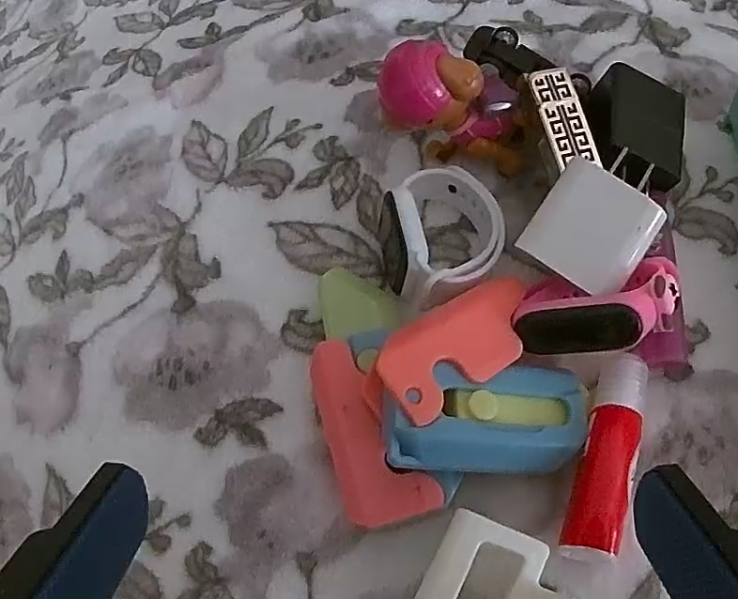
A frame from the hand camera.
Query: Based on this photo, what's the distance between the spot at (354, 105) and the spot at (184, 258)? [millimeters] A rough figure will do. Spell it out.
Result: One hundred fifteen millimetres.
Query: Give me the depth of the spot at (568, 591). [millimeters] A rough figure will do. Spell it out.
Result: One hundred sixty-nine millimetres.
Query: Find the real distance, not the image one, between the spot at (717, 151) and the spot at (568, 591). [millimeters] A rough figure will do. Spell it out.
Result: Two hundred fifteen millimetres.
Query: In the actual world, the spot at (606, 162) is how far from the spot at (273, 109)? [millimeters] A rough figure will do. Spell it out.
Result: One hundred seventy-one millimetres.
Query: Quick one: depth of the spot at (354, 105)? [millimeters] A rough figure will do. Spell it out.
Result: Two hundred eighty-four millimetres.
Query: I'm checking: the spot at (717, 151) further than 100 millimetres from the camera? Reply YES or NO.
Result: YES.
